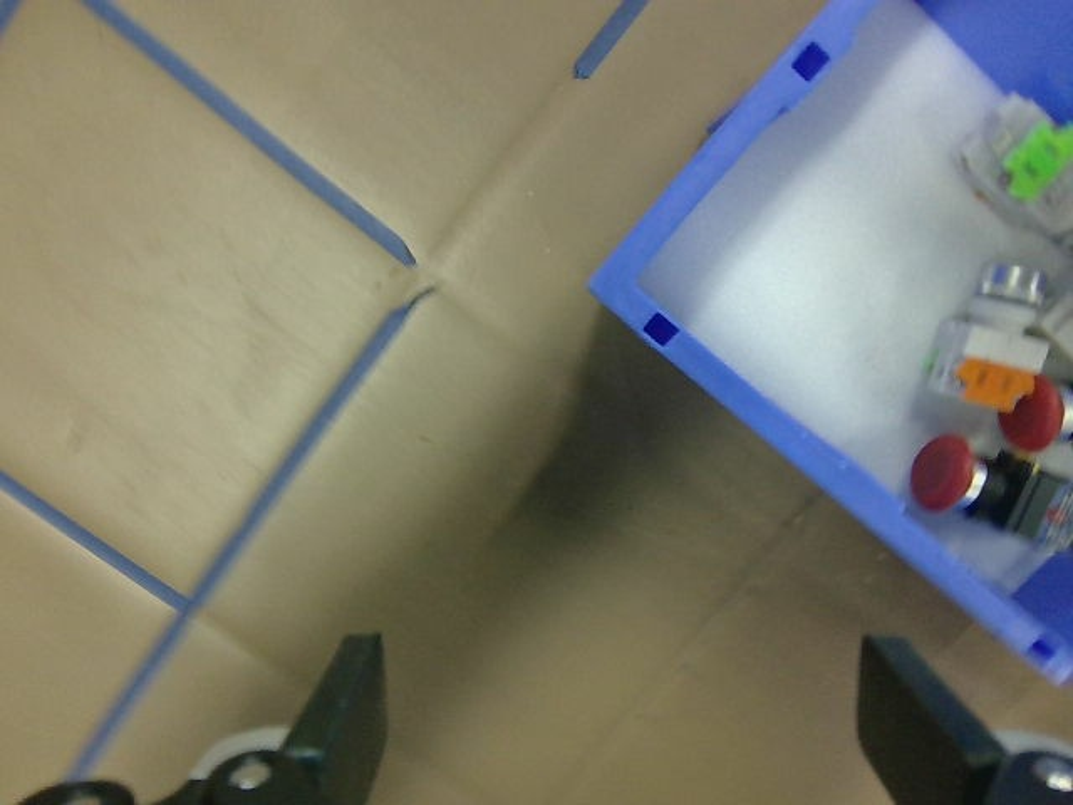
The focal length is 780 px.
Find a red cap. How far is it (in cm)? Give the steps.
Position in the image: (944, 465)
Endpoints: (943, 436), (943, 510)
Size in the image = 510 − 436 = 74 px
True size ≈ 3.6 cm
Distance from the camera = focal length × true size ÷ size in the image = 780 × 3.6 ÷ 74 = 37.9 cm
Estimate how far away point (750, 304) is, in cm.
38.1
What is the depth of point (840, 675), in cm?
44.2
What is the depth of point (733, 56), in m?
0.38
